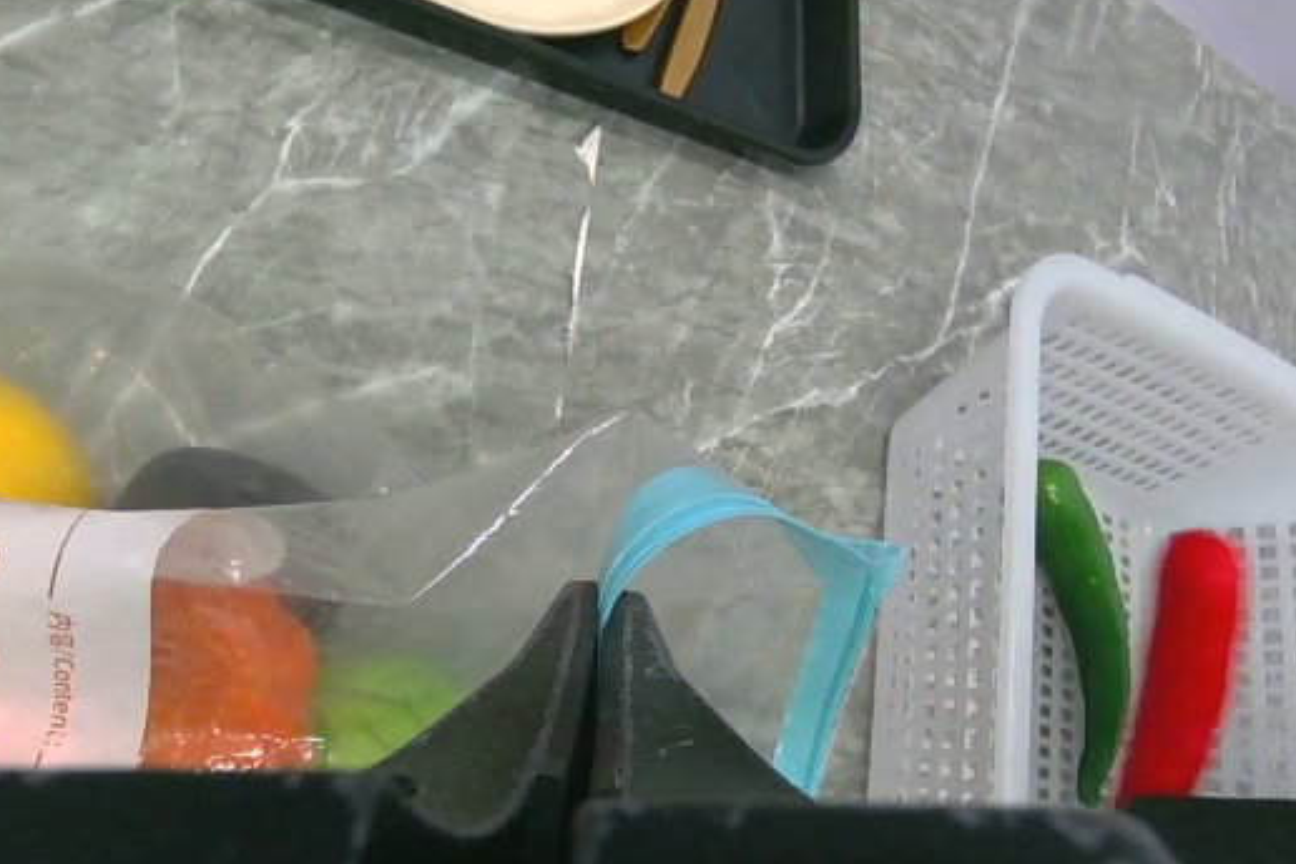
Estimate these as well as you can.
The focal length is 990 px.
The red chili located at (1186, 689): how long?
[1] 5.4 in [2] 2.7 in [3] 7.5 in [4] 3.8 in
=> 4
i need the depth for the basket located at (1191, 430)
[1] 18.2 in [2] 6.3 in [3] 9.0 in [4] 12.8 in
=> 1
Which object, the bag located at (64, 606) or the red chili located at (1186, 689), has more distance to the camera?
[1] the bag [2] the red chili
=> 2
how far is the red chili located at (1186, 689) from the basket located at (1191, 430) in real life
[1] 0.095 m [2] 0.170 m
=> 2
